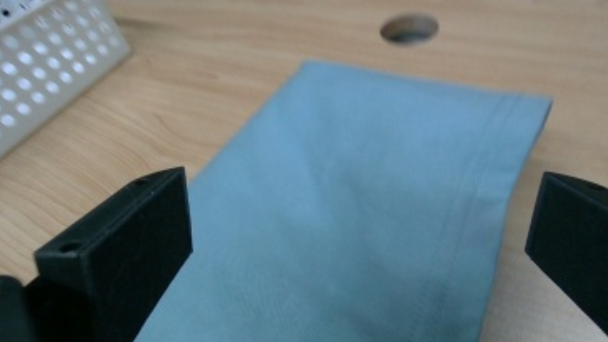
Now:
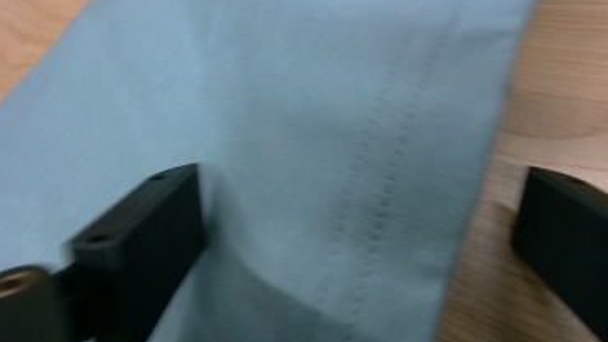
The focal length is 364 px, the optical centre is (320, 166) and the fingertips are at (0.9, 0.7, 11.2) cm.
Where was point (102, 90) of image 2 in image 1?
[247, 202]
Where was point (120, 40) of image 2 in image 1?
[258, 170]
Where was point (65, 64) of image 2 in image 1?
[220, 182]
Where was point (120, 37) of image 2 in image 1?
[258, 168]
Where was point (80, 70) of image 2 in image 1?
[231, 187]
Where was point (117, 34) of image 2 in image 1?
[255, 165]
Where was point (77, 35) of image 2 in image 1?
[226, 163]
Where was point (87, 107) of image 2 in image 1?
[237, 212]
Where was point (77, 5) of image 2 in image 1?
[200, 132]
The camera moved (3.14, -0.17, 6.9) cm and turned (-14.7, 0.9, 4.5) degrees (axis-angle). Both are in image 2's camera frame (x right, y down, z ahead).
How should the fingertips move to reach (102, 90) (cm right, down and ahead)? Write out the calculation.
Match in image 1: (247, 202)
Lens distortion: small
With the camera's turn undone = (247, 202) rotated by (14.7, -0.9, -4.5) degrees = (240, 114)
Parallax in x = 240 - 102 = 138 px
Pixels from centre = 240 - 320 = -80 px
Depth = (focal length × move right - pixels from centre × move ahead) / parallax = (364 × 3.14 - (-80) × 6.9) / 138 = (1142.96 - (-552)) / 138 = 1694.96 / 138 = 12.3 cm
Right of the camera = (x - centre x) × depth / focal length = (102 - 320) × 12.3 / 364 = -7.4 cm
Down from the camera = (y - centre y) × depth / focal length = (90 - 166) × 12.3 / 364 = -2.6 cm
Offset = (right, down, depth) - fingertips = (-7.4, -2.6, 12.3) - (0.9, 0.7, 11.2) = (-8.3, -3.3, 1.1) cm
Between the fingers? no
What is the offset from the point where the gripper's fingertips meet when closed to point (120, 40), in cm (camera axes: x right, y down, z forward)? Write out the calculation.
Match in image 1: (258, 170)
Lens distortion: small
With the camera's turn undone = (258, 170) rotated by (14.7, -0.9, -4.5) degrees = (247, 80)
Parallax in x = 247 - 120 = 127 px
Pixels from centre = 247 - 320 = -73 px
Depth = (focal length × move right - pixels from centre × move ahead) / parallax = (364 × 3.14 - (-73) × 6.9) / 127 = (1142.96 - (-503.7)) / 127 = 1646.66 / 127 = 13.0 cm
Right of the camera = (x - centre x) × depth / focal length = (120 - 320) × 13.0 / 364 = -7.1 cm
Down from the camera = (y - centre y) × depth / focal length = (40 - 166) × 13.0 / 364 = -4.5 cm
Offset = (right, down, depth) - fingertips = (-7.1, -4.5, 13.0) - (0.9, 0.7, 11.2) = (-8.0, -5.2, 1.8) cm
Between the fingers? no
